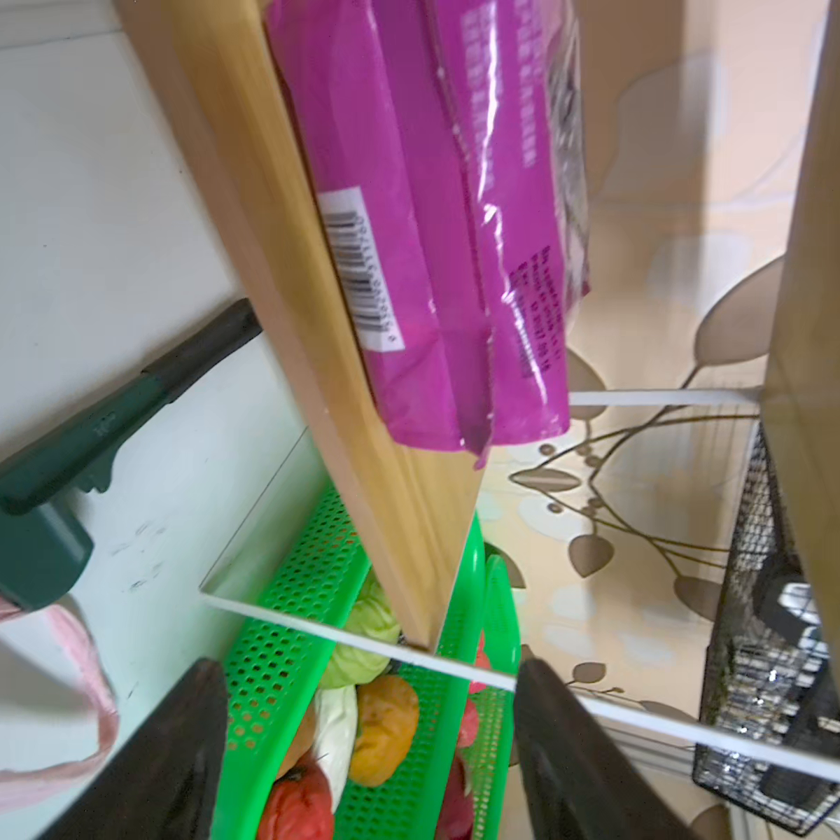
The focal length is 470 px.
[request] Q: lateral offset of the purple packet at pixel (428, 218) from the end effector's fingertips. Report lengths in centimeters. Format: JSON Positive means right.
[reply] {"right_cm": 1.6}
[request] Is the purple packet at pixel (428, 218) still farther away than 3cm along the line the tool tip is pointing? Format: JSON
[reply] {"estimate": true}
